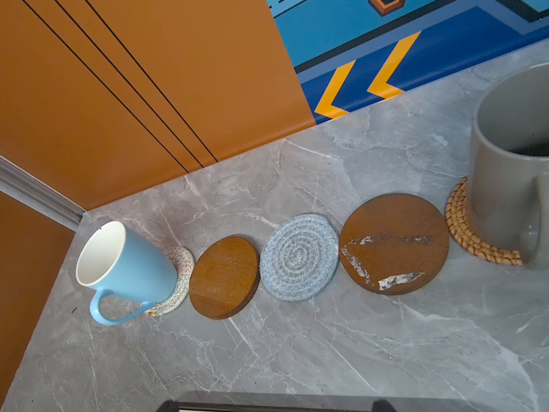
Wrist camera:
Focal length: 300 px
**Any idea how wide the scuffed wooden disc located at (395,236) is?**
10.7 cm

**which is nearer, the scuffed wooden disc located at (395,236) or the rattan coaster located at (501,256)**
the rattan coaster

